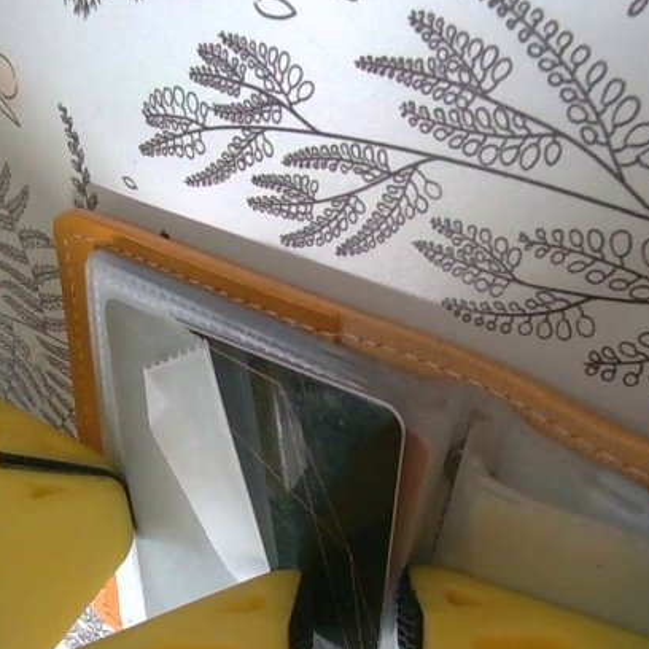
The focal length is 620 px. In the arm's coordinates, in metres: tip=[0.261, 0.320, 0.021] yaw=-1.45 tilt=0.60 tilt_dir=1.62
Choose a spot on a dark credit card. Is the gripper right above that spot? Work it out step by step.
Dark credit card: pixel (326, 457)
Going straight down, the gripper lands at: (354, 597)
Offset right in the image ≈ -0.002 m
Offset up in the image ≈ 0.025 m
Image right, in the arm's axes = (cos(yaw), sin(yaw)) = (cos(-1.45), sin(-1.45)) = (0.121, -0.993)
Image up, in the arm's axes = (-sin(yaw), cos(yaw)) = (0.993, 0.121)
Move = offset right · image right + offset up · image up = -0.002 · (0.121, -0.993) + 0.025 · (0.993, 0.121) = (0.025, 0.005) m
Target = tip + move = (0.261, 0.320) + (0.025, 0.005) = (0.286, 0.325) m
Length of the move = √(0.025² + 0.005²) = 0.025 m
Lined up (within 0.02 m)? 0.025 ≥ 0.02, so no
